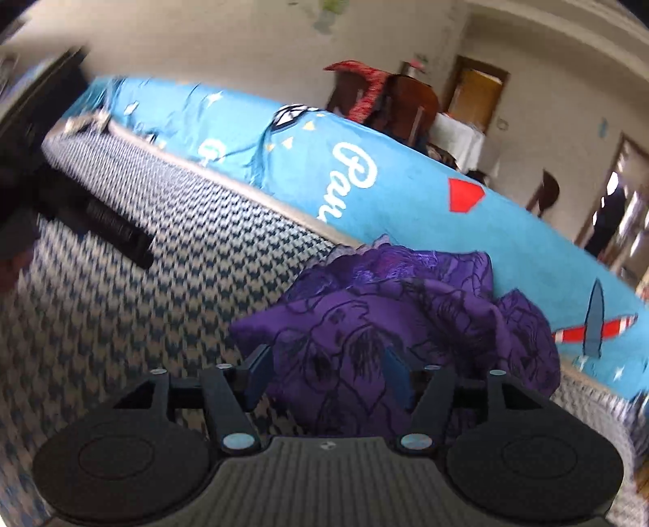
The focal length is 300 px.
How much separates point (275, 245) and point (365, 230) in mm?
143

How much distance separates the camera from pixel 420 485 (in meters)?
0.043

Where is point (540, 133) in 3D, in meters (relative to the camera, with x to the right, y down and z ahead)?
(2.632, -1.824, 2.694)

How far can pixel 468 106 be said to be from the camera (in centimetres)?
328.0

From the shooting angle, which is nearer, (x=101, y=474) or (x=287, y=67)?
(x=101, y=474)

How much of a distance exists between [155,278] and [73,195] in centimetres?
17.8

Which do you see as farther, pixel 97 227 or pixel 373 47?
pixel 373 47

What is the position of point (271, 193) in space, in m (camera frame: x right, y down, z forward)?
(-0.093, -0.149, 0.490)

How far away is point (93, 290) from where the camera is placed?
0.778 ft

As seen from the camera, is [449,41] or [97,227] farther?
[449,41]

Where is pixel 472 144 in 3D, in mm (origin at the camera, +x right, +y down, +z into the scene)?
(877, -828, 1533)

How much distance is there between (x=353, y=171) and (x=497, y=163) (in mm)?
2212

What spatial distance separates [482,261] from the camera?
0.334 m

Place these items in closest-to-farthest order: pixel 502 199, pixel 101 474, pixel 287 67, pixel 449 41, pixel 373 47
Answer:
pixel 101 474 < pixel 502 199 < pixel 287 67 < pixel 373 47 < pixel 449 41

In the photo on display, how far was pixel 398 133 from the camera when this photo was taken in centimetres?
137.6

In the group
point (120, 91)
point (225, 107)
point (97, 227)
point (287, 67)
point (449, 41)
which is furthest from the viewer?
point (449, 41)

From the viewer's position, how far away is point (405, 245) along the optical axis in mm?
427

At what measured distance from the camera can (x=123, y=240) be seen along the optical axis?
0.472 ft

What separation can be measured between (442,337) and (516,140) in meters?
4.026

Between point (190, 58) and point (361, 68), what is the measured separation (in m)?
0.876

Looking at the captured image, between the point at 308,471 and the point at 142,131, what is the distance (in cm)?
82.1

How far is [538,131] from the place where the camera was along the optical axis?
2708 millimetres

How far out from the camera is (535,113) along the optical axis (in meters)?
2.654
